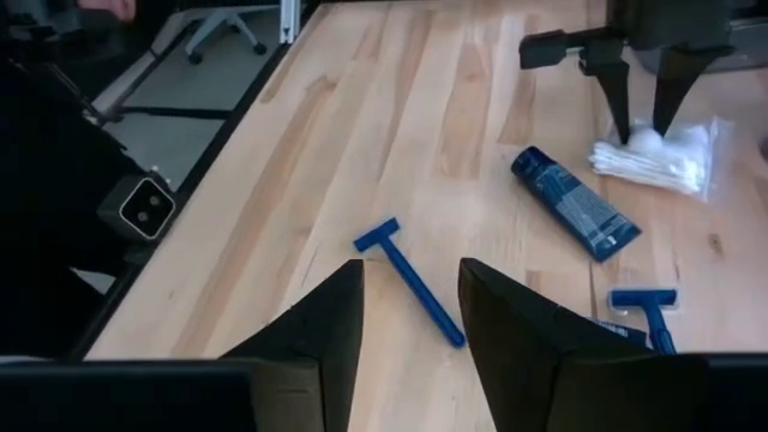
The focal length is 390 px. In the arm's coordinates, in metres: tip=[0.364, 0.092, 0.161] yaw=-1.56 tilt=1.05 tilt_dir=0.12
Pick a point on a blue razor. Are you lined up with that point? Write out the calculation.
Blue razor: at (415, 283)
Going straight down, the gripper lands at: (454, 414)
Gap right in the picture: about -0.017 m
Gap up in the picture: about 0.083 m
Picture right, in the arm's axes = (cos(yaw), sin(yaw)) = (cos(-1.56), sin(-1.56)) = (0.011, -1.000)
Picture up, in the arm's axes = (-sin(yaw), cos(yaw)) = (1.000, 0.011)
Move = gap right * picture right + gap up * picture up = -0.017 * (0.011, -1.000) + 0.083 * (1.000, 0.011) = (0.083, 0.018) m
Goal = tip + move = (0.364, 0.092) + (0.083, 0.018) = (0.447, 0.110) m
Distance to move = sqrt(0.083^2 + 0.018^2) = 0.085 m
Lined up (within 0.02 m)? 0.085 >= 0.02, so no
